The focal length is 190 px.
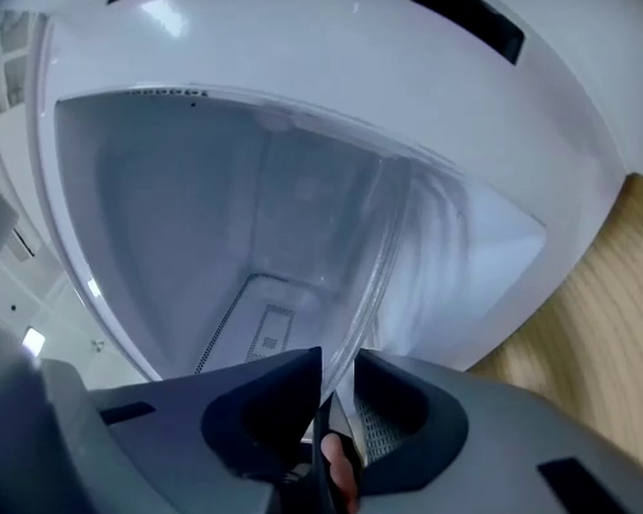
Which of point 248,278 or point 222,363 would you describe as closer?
point 222,363

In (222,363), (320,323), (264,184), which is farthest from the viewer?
(320,323)

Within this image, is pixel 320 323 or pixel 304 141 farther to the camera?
pixel 320 323

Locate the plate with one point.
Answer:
(373, 280)

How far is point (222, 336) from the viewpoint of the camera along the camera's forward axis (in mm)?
261

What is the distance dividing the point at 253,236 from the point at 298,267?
0.101 metres

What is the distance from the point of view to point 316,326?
32.9cm

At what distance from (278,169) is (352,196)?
0.381 ft

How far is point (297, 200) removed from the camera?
0.293 m

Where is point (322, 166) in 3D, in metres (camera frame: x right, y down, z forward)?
(0.000, -0.129, 0.263)

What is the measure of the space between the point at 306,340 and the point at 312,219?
19.9 cm

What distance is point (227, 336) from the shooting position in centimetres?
26.7

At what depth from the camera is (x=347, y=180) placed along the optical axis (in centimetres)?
27.5

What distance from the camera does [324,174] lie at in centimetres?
26.9

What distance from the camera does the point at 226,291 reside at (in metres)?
0.291

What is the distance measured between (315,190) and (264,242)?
13.0 centimetres

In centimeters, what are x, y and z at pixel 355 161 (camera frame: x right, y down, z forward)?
(4.6, -13.6, 25.6)

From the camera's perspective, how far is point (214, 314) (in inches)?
10.35
